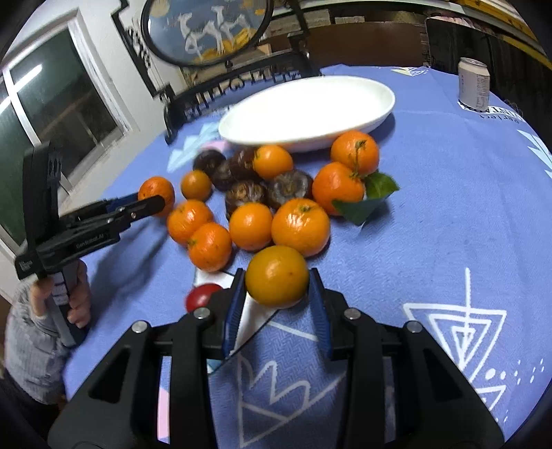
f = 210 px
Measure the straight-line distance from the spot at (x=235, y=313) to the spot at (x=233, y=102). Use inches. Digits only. 20.1
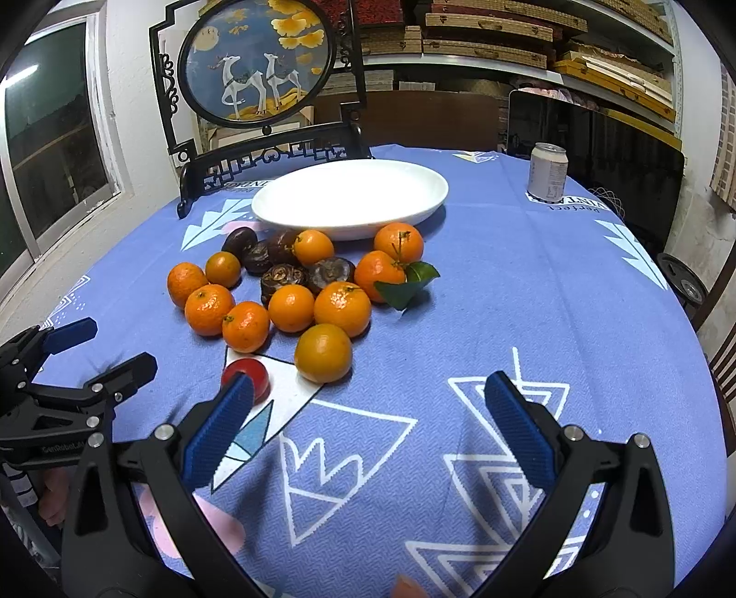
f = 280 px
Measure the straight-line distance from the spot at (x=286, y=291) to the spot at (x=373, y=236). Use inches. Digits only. 4.5
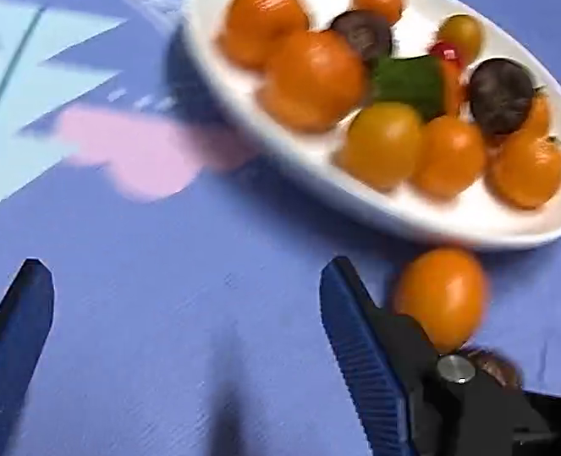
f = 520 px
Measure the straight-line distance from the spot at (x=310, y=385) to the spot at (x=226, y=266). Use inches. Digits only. 2.2
